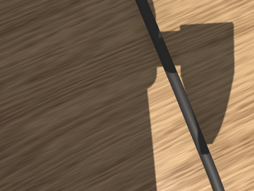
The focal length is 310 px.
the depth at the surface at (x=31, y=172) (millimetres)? 162 millimetres.
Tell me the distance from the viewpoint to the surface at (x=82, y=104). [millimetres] The camera is 165 millimetres from the surface at (x=82, y=104).
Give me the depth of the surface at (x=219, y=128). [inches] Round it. 7 inches from the camera.
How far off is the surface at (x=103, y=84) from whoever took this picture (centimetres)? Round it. 17 centimetres, roughly.
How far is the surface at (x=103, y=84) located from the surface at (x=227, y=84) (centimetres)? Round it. Around 7 centimetres, point to point.
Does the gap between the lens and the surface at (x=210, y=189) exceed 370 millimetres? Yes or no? no
